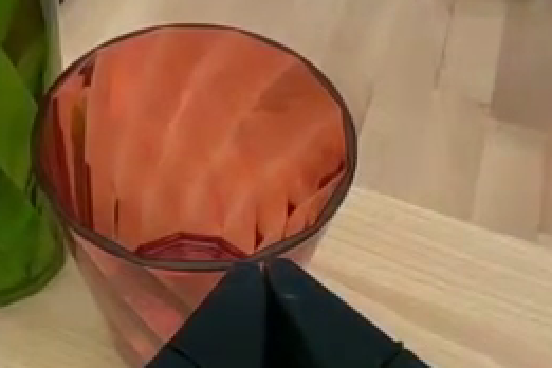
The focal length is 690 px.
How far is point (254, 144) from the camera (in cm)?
22.4
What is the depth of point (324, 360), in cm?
7.1
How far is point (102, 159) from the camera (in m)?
0.226
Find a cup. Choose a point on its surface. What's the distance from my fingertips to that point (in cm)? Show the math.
Where the fingertips would meet: at (262, 291), depth ≈ 11.0 cm
Cup: at (195, 151), depth ≈ 23.9 cm
Ahead = object depth − fingertip depth = 23.9 − 11.0 = 12.9 cm
Right of the fingertips ≈ -1.1 cm
Down from the fingertips ≈ -2.6 cm
Distance = √(ahead² + right² + down²) = √(12.9² + (-1.1)² + (-2.6)²) = 13.2 cm
